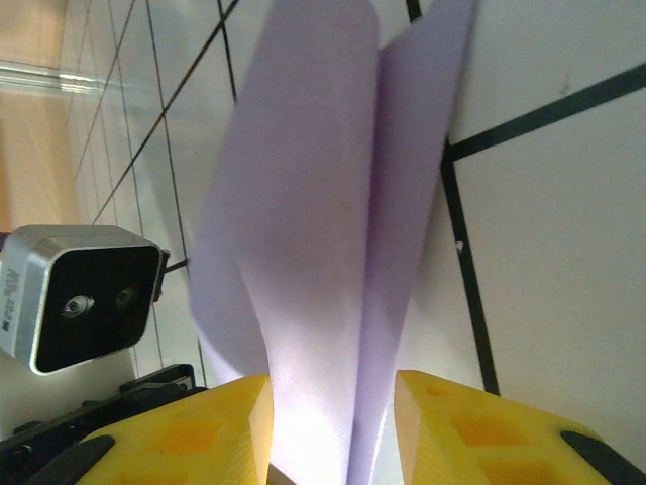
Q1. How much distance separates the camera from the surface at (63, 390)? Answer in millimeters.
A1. 144

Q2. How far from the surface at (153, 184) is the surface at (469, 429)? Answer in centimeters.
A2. 28.4

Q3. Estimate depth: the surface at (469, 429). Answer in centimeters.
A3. 6.9

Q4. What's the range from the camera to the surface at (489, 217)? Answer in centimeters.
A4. 9.0

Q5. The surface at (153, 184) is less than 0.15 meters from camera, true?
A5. no

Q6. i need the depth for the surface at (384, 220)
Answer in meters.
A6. 0.110

